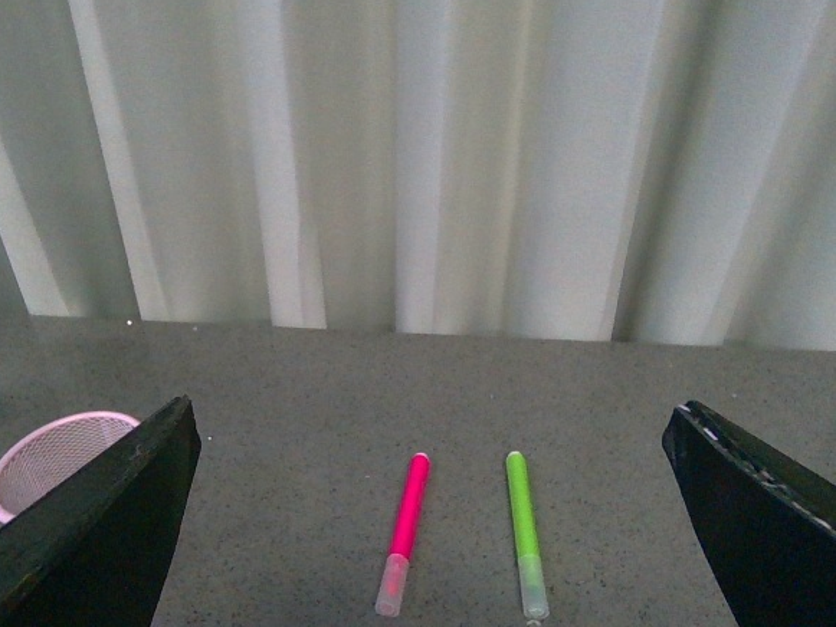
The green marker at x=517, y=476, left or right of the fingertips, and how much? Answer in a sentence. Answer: The left/right gap between the gripper fingers and the green marker at x=517, y=476 measures 0.101 meters right.
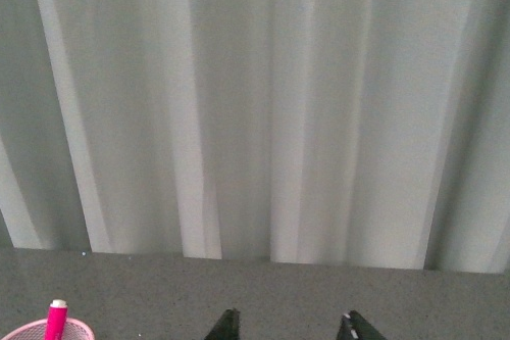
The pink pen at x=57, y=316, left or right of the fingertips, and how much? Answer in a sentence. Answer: The left/right gap between the gripper fingers and the pink pen at x=57, y=316 measures 0.173 meters left.
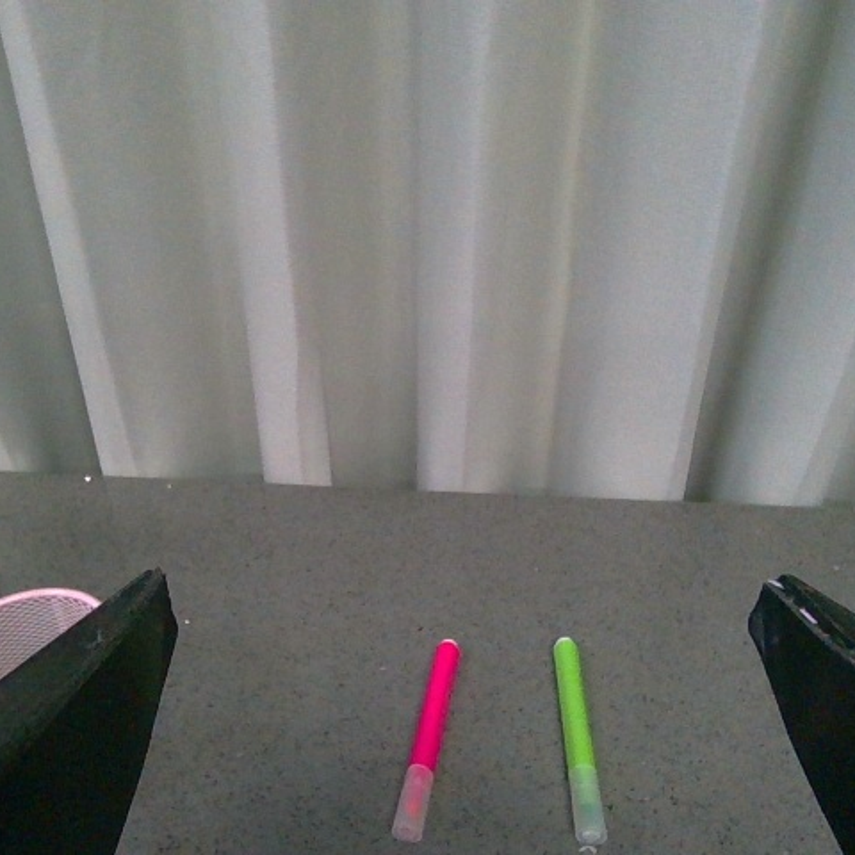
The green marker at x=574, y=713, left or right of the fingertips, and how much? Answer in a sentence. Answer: The left/right gap between the gripper fingers and the green marker at x=574, y=713 measures 0.097 meters right.
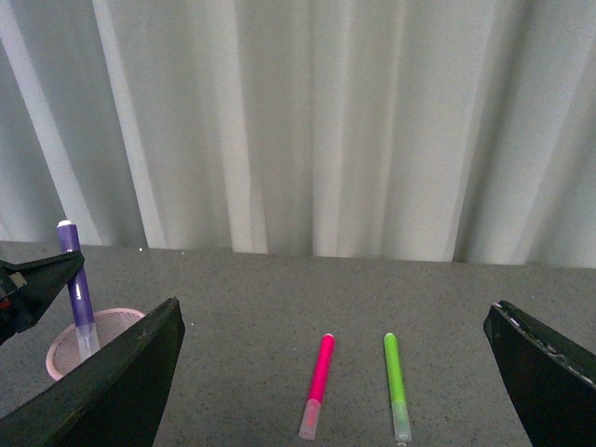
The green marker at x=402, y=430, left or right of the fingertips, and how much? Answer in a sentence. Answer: The left/right gap between the gripper fingers and the green marker at x=402, y=430 measures 0.093 meters right.
